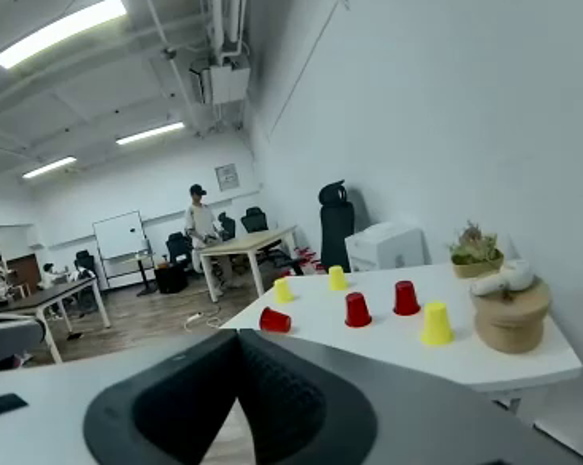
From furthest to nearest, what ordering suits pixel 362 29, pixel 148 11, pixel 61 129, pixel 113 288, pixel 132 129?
pixel 113 288, pixel 132 129, pixel 61 129, pixel 148 11, pixel 362 29

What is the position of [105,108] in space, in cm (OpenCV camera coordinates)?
(-312.6, -213.3, 299.9)

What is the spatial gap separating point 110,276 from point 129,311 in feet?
6.97

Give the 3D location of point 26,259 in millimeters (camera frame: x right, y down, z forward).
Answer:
(-6598, 898, 3825)

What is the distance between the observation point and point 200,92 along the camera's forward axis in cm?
296.6

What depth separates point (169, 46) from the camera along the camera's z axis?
1.75 metres

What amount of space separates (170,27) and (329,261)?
3.11 metres

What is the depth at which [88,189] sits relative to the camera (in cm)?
435.3

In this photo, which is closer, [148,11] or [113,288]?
[148,11]

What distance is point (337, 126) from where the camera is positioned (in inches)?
65.64

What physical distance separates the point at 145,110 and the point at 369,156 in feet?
13.92

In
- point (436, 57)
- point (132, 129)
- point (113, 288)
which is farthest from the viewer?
point (113, 288)

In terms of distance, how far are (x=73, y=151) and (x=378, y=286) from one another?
5.90 metres

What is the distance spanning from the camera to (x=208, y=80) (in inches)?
105.88

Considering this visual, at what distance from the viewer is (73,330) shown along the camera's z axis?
2.60 m

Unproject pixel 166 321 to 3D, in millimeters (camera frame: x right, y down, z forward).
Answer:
(-1584, 1204, 2774)

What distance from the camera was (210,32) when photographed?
192.5cm

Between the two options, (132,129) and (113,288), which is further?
(113,288)

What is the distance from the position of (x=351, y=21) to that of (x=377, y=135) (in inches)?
26.27

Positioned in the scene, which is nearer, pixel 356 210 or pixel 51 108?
pixel 356 210

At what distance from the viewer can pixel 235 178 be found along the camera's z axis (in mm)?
5386

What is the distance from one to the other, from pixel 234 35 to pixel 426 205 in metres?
2.22

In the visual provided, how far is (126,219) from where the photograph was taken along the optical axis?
459.1cm
